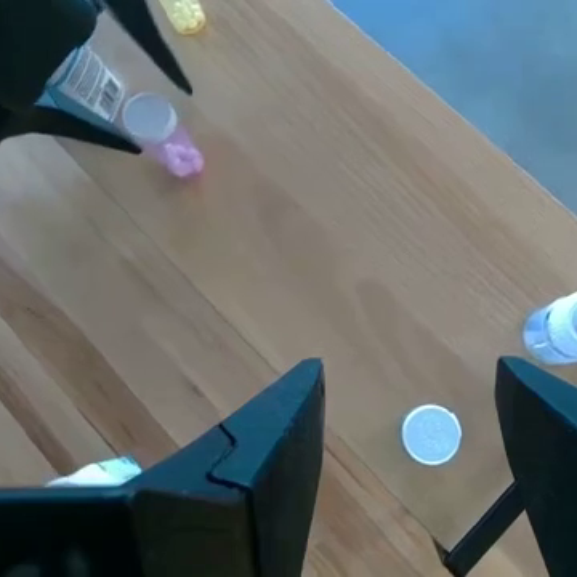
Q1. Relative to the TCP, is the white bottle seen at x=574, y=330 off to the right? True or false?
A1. True.

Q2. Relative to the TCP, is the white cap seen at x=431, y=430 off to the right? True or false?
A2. True.

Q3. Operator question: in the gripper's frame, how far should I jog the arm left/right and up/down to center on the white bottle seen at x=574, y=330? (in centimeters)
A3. 8.8 cm to the right, 4.9 cm down.

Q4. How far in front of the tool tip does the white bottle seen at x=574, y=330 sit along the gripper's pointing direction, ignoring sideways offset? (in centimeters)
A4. About 13.0 cm.

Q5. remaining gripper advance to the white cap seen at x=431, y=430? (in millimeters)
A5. About 104 mm.

